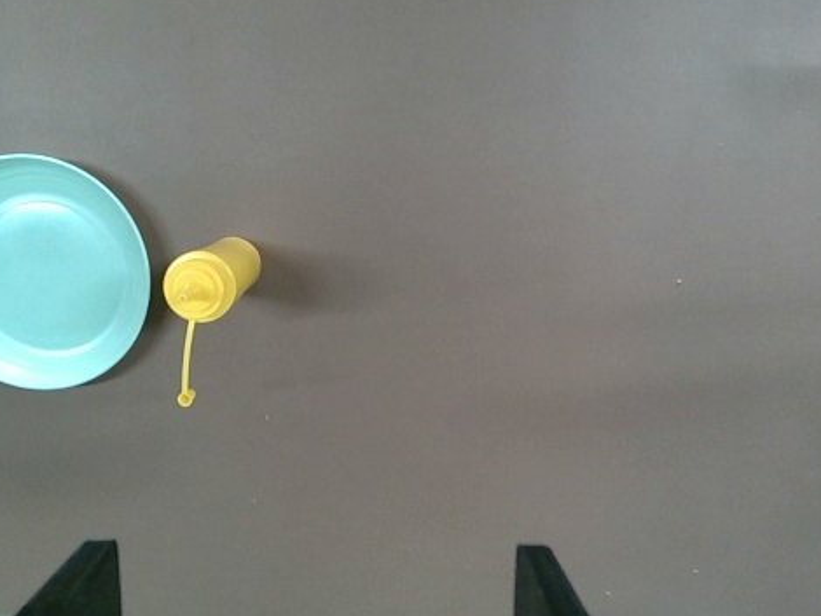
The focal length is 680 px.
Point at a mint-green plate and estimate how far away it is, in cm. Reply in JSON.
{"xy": [32, 266], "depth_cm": 58.2}
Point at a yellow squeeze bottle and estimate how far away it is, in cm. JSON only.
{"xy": [206, 280], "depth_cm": 43.4}
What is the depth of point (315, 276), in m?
0.584
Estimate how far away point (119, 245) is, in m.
0.572
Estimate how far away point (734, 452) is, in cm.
61.4
